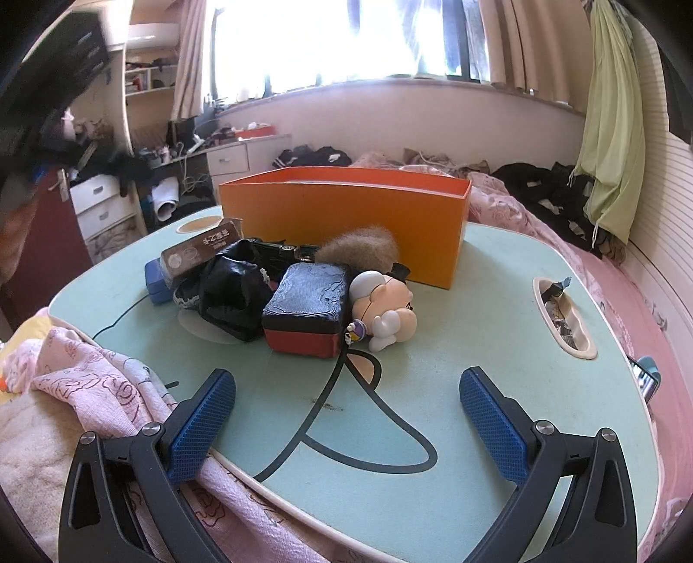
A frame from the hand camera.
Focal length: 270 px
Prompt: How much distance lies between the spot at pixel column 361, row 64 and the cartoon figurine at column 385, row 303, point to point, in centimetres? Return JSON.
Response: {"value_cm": 172.1}

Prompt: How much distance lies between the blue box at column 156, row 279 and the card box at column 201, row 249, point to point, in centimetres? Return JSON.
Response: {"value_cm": 6.3}

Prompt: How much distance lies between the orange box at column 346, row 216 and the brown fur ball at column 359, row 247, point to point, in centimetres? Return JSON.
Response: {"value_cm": 4.0}

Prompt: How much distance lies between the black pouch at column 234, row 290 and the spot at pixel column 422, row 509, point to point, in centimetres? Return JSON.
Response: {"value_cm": 13.7}

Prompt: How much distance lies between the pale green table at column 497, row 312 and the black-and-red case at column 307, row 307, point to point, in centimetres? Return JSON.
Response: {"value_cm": 12.7}

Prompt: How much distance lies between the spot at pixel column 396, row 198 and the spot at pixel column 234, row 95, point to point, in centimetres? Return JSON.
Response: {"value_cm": 224.2}

